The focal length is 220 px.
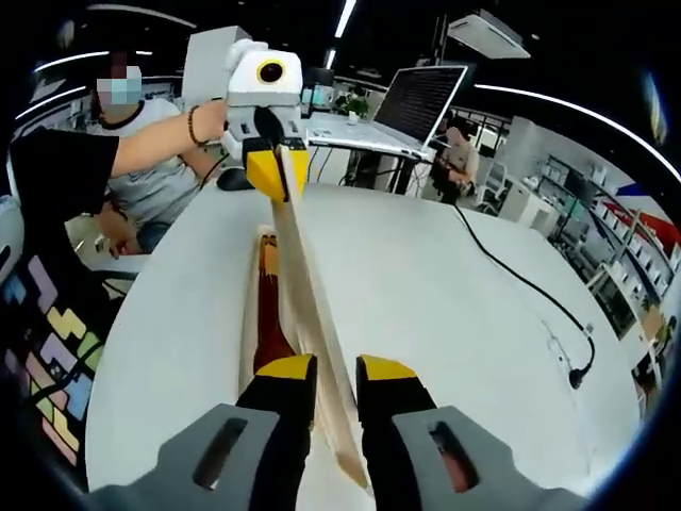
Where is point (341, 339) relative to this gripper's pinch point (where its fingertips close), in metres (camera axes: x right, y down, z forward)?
(-0.008, 0.021, 0.065)

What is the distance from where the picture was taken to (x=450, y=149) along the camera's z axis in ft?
6.095

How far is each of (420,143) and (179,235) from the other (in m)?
0.474

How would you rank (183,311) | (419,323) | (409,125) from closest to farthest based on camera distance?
(183,311)
(419,323)
(409,125)

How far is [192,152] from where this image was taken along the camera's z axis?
1.865ft

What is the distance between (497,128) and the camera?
3.791 m

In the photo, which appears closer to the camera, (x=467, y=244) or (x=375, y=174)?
(x=467, y=244)

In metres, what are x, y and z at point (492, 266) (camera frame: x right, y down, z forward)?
(0.290, 0.022, 0.350)

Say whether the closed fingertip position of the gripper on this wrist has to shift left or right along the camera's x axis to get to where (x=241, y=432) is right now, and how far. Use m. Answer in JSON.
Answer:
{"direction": "left", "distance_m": 0.040}

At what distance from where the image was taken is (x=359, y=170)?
2.352 m

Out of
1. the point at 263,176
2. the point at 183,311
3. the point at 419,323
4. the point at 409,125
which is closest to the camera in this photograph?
the point at 263,176

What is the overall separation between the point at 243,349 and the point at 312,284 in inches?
3.82

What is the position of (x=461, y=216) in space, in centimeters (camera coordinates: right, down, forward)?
(31.6, -9.8, 50.6)

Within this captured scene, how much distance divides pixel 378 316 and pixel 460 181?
6.883 feet

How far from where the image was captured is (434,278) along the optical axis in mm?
288

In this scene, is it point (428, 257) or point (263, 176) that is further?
point (428, 257)

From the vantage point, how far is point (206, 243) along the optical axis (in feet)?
0.842

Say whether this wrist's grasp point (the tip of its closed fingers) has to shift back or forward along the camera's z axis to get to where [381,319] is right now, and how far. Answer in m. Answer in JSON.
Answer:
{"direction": "forward", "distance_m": 0.090}

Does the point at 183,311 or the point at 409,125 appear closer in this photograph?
the point at 183,311

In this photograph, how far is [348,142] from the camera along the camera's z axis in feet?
1.248

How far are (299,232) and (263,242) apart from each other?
0.449ft

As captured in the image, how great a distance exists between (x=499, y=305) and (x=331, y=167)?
167.8 centimetres

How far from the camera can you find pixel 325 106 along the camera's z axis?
319.8 cm

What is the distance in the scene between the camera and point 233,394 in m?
0.131

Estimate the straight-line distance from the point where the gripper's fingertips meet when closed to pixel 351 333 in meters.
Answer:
0.074

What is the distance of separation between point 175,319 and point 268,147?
0.177 meters

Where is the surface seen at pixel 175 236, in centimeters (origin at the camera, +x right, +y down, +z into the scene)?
(-22.7, -2.5, 25.2)
